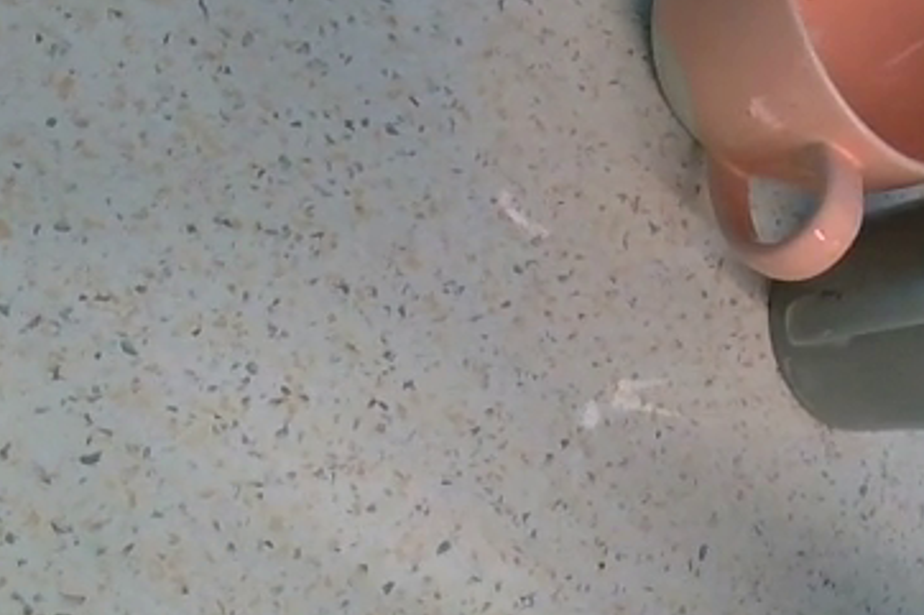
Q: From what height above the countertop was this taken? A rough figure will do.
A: 24 cm.
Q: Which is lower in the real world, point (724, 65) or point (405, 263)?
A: Point (405, 263).
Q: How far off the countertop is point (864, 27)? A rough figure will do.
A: 4 cm.
